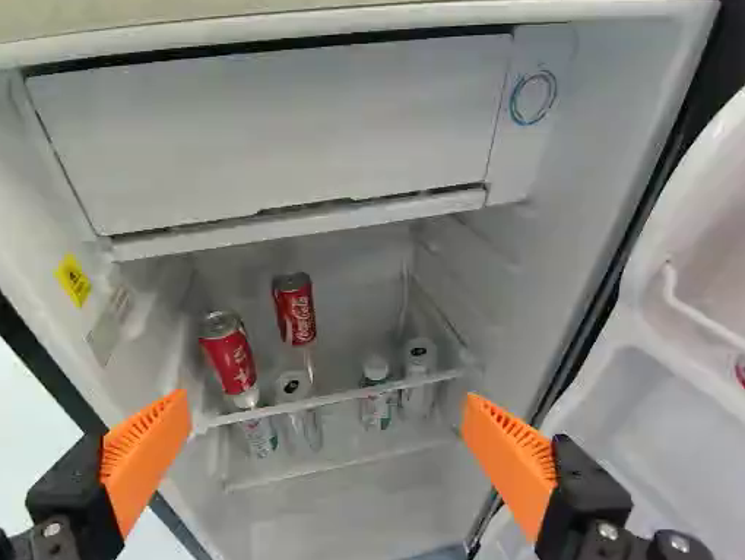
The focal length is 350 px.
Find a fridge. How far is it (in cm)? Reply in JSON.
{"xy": [459, 161], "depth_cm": 29.6}
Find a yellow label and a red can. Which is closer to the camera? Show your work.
Yellow label: pixel (70, 274), depth ~ 24.9 cm
Red can: pixel (294, 306), depth ~ 49.4 cm
Compare the depths: 24.9 < 49.4
Answer: yellow label
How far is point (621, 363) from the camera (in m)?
0.232
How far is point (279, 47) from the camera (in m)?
0.221
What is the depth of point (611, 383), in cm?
24.3
